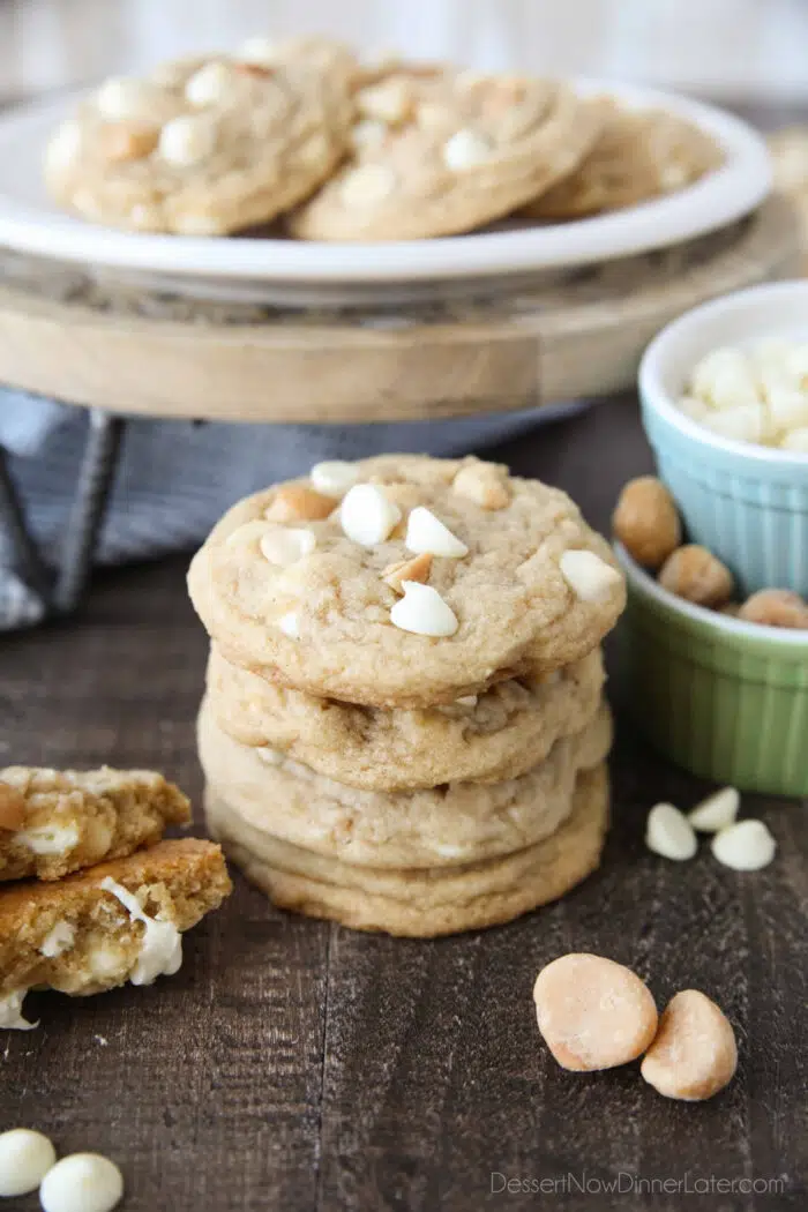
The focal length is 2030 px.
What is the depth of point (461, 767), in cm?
33.7
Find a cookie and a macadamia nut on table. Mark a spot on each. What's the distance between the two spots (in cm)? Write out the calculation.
Cookie: pixel (420, 550), depth ≈ 34.5 cm
Macadamia nut on table: pixel (592, 1012), depth ≈ 32.6 cm
Offset across the image ≈ 8.0 cm
Depth offset = 34.5 - 32.6 = 1.9 cm
Distance = √(offset across the image² + depth offset²) = √(8.0² + 1.9²) = 8.2 cm
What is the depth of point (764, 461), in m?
0.369
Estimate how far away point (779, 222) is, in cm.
46.3
